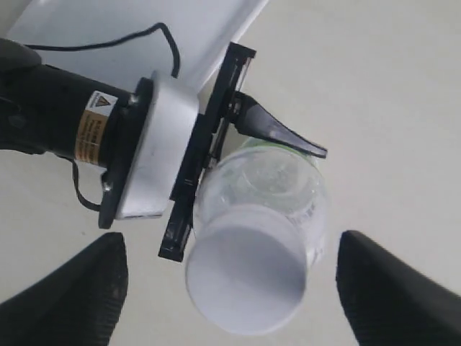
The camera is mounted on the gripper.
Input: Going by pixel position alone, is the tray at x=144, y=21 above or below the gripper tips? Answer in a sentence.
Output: In the image, the tray at x=144, y=21 is above the gripper tips.
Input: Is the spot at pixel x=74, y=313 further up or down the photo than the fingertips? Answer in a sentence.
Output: The spot at pixel x=74, y=313 is further down in the photo.
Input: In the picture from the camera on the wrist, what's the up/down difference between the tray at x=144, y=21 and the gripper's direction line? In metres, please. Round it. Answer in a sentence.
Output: Go 0.08 m up.
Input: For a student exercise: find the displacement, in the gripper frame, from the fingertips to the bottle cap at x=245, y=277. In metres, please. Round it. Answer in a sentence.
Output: You'd move 0.00 m right, 0.00 m down and 0.01 m back.
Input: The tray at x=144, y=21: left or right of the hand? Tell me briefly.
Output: My answer: left.
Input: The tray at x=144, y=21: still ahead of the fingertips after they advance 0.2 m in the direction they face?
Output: yes
